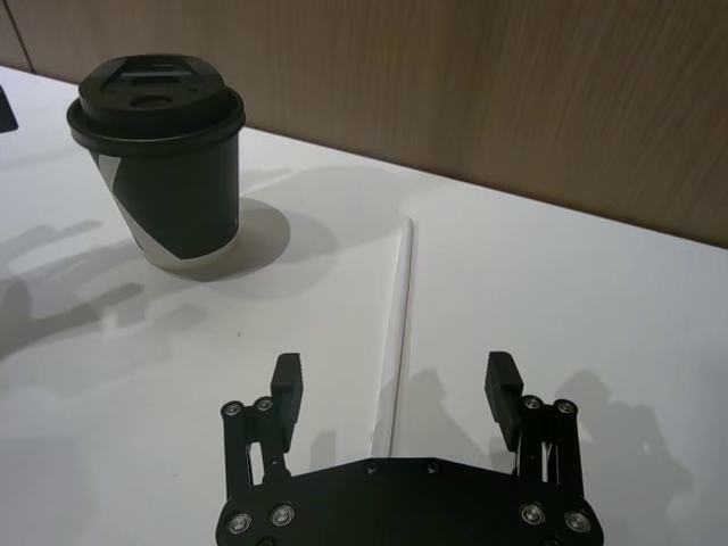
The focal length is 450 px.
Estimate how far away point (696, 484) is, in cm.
21.3
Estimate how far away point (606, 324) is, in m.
0.286
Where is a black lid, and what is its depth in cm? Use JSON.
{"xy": [145, 105], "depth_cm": 21.9}
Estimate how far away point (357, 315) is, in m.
0.271
